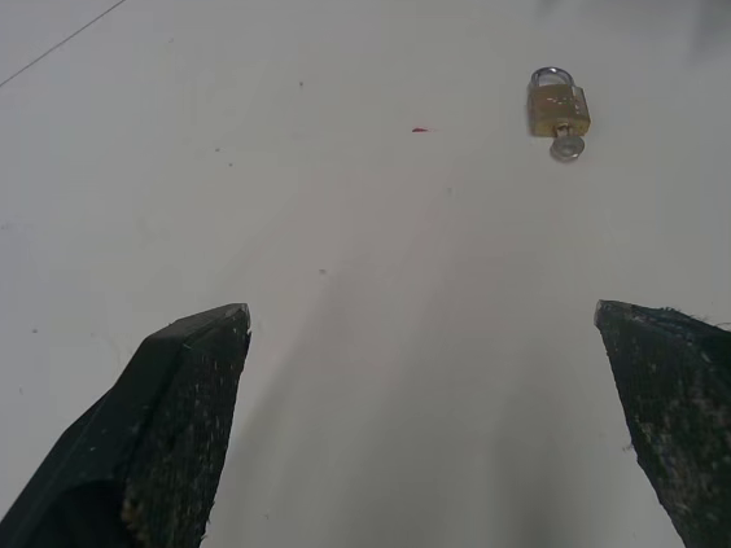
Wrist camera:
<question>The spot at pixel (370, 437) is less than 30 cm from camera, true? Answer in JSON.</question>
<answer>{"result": true}</answer>
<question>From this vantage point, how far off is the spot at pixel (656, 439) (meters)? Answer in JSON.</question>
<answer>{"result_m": 0.079}</answer>
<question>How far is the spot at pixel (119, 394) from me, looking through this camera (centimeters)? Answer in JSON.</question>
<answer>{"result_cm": 6.7}</answer>
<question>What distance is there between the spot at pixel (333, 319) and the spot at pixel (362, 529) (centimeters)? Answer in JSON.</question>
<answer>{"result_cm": 6.4}</answer>
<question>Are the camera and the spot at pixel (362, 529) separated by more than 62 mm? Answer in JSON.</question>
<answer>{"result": true}</answer>
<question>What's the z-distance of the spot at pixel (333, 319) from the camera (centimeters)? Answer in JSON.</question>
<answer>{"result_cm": 16.9}</answer>
